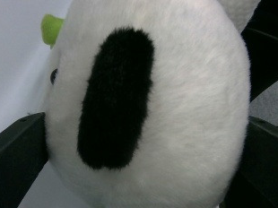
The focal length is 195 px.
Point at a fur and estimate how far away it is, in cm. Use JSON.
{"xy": [180, 111], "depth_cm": 6.4}
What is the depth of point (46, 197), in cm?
16.3
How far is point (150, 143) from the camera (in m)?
0.065
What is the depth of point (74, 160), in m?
0.075
